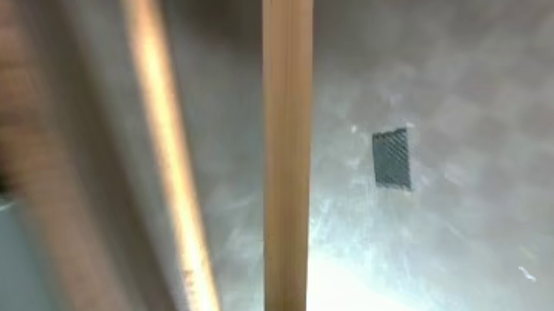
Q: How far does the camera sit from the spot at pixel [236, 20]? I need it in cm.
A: 16 cm
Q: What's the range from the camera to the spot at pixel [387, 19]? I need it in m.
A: 0.16 m
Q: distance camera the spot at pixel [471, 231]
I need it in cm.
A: 17 cm
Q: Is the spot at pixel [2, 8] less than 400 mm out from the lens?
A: yep
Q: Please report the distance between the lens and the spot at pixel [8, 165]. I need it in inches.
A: 7 in
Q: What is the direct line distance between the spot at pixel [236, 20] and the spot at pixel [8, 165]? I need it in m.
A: 0.09 m
